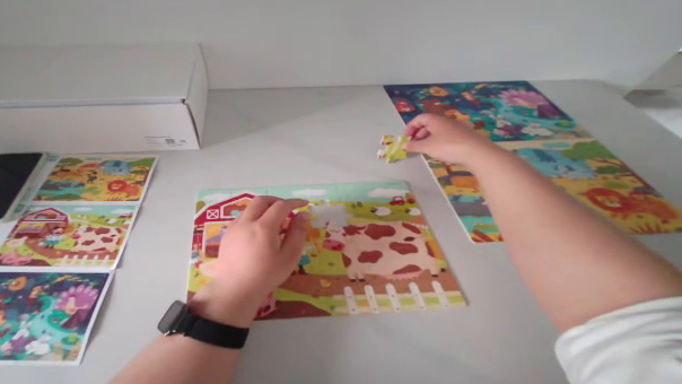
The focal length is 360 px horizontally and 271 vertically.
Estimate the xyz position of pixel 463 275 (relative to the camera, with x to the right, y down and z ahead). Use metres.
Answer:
(0.143, 0.131, 0.478)

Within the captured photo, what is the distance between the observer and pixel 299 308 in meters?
0.41

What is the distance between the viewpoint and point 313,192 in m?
0.53

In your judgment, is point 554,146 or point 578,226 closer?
point 578,226

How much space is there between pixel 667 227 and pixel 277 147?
0.58 meters

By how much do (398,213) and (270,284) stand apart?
239mm

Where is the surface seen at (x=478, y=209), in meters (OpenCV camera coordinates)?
(0.190, 0.031, 0.556)

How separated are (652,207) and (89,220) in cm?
81.0

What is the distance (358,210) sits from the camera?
519 mm

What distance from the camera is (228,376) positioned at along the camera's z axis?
31.6 cm

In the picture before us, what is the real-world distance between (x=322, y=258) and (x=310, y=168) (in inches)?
7.60

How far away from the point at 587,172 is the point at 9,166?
3.025ft

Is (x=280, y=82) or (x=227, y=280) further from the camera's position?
(x=280, y=82)

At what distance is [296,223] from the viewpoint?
1.302ft

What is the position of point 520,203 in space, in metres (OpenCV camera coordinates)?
(0.174, 0.013, 0.397)

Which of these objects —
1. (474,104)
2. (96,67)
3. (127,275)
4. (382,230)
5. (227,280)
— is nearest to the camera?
(227,280)

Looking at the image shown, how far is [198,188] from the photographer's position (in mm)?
505

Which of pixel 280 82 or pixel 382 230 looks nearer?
pixel 382 230

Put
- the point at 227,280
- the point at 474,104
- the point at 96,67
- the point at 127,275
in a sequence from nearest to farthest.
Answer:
1. the point at 227,280
2. the point at 127,275
3. the point at 96,67
4. the point at 474,104

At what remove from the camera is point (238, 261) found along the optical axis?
361mm

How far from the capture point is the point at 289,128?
0.63 metres

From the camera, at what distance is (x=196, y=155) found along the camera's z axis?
54.5 cm

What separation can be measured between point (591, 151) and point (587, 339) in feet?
1.64
